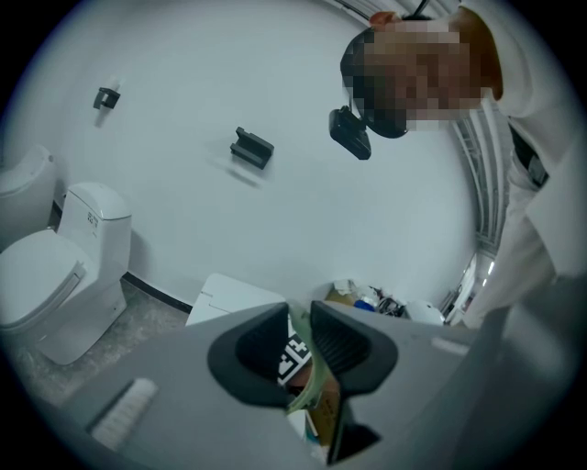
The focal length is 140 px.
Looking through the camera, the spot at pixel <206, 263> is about 0.688 m away.
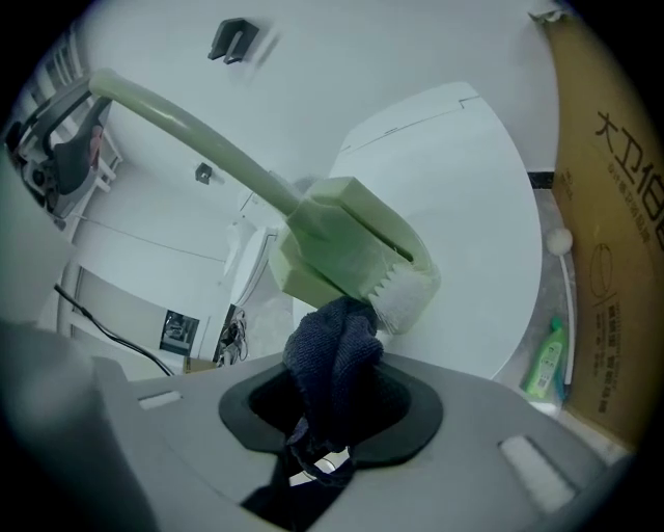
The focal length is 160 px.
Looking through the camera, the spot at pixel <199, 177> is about 1.009 m away.
